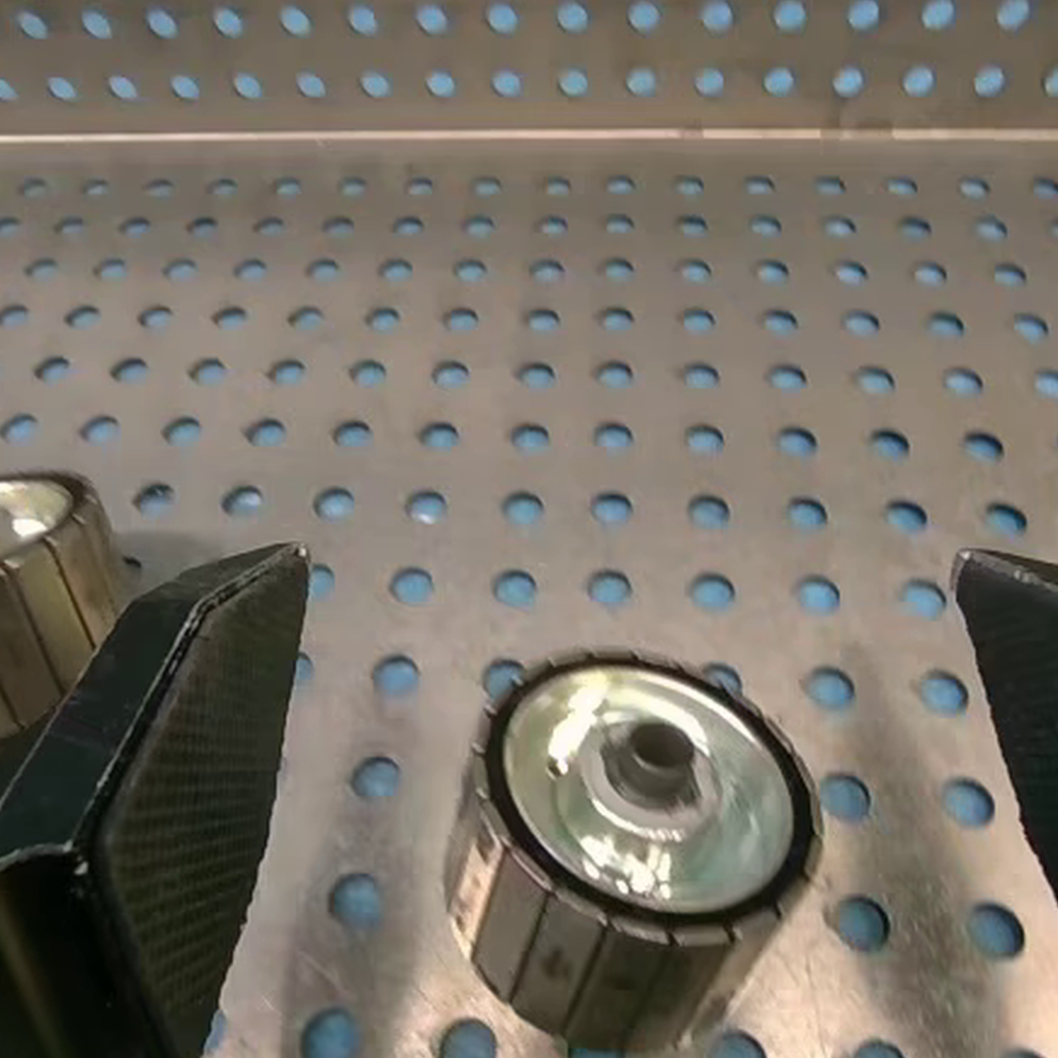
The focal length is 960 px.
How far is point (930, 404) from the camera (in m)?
0.172
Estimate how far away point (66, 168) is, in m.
0.235
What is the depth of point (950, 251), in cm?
19.9
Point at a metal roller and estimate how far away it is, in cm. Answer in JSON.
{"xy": [634, 848], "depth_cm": 10.0}
